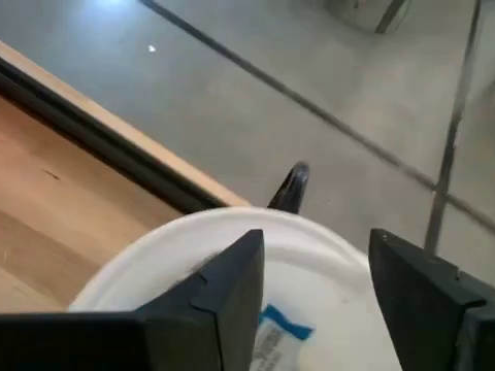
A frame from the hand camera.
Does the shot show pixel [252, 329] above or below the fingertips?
below
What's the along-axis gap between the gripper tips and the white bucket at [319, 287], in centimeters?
4.6 cm
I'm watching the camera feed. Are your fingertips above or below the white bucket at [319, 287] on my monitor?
above
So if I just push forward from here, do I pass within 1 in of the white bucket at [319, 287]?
no
